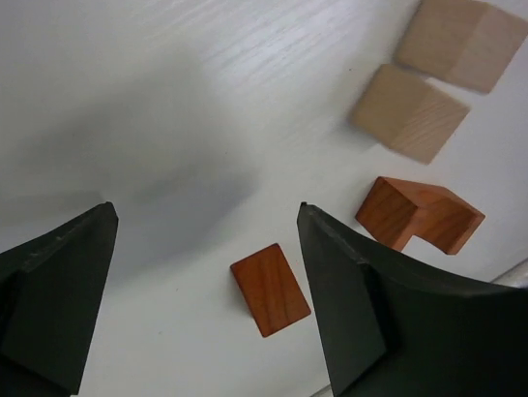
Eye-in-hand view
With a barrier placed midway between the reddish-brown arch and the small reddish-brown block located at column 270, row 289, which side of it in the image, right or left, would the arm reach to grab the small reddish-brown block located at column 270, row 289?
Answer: left
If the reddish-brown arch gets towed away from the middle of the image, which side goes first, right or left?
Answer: right
